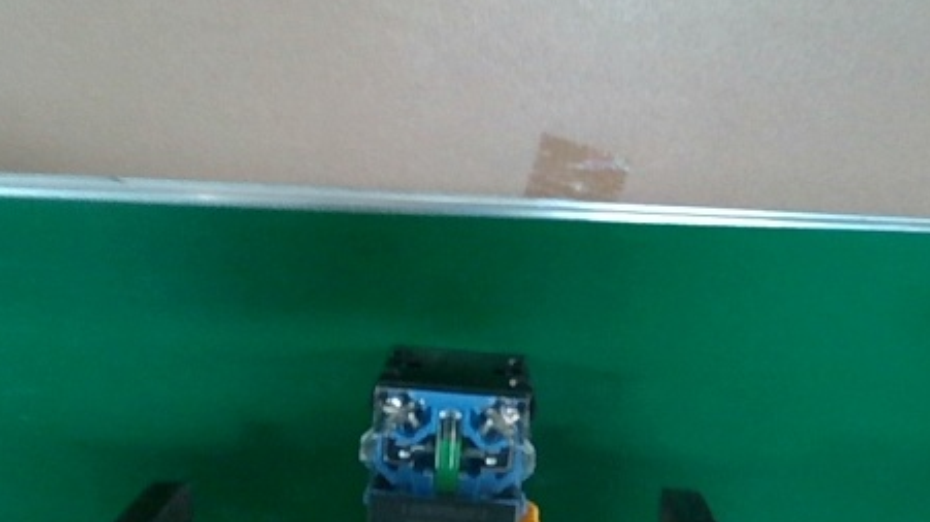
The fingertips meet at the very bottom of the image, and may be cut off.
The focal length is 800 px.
Q1. how far left or right do the fingers have to go to be in line with the belt button at (446, 473)
Report lengths in cm. Just the number. Positive means right.
A1. 0.3

Q2. On the wrist camera, does the arm need to shift up or down to be pointed dead at the belt button at (446, 473)?
A2. up

Q3. From the camera, how far is the belt button at (446, 473)? Report lengths in cm. Just the number.
A3. 14.8

